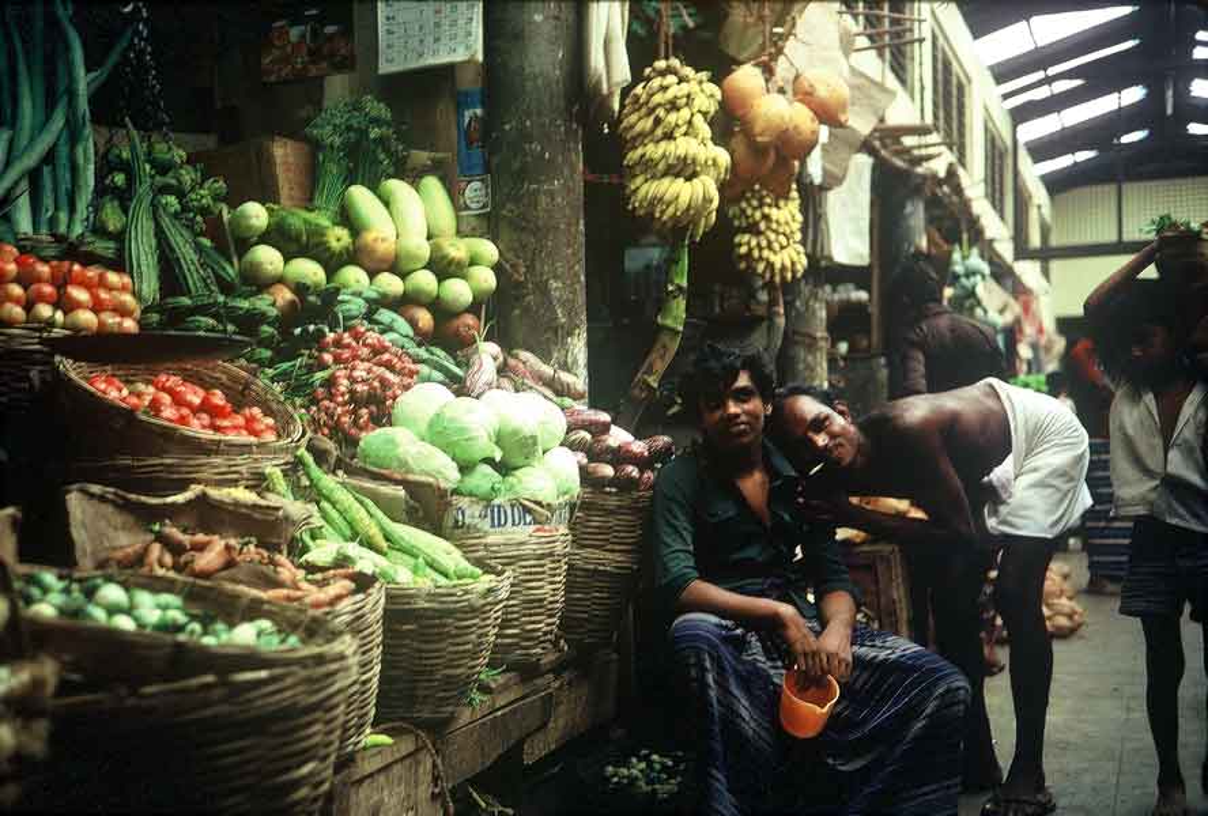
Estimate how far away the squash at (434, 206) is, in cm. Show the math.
Opposite edges: (429, 175), (447, 238)
Real size ≈ 30.6 cm
Apparent size = sqrt((447 - 429)^2 + (238 - 175)^2) = 66 px
Focal length ≈ 1110 px
Distance = focal length * real size / apparent size = 1110 * 30.6 / 66 = 514.6 cm
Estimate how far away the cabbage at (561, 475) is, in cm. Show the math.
Opposite edges: (552, 448), (577, 495)
Real size ≈ 19.9 cm
Apparent size = sqrt((577 - 552)^2 + (495 - 448)^2) = 53 px
Distance = focal length * real size / apparent size = 1110 * 19.9 / 53 = 416.8 cm
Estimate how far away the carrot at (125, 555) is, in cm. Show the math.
Opposite edges: (100, 562), (148, 546)
Real size ≈ 11.1 cm
Apparent size = sqrt((148 - 100)^2 + (562 - 546)^2) = 51 px
Distance = focal length * real size / apparent size = 1110 * 11.1 / 51 = 241.6 cm
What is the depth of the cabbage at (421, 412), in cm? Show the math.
Opposite edges: (438, 383), (402, 428)
Real size ≈ 20.5 cm
Apparent size = sqrt((438 - 402)^2 + (428 - 383)^2) = 58 px
Distance = focal length * real size / apparent size = 1110 * 20.5 / 58 = 392.3 cm
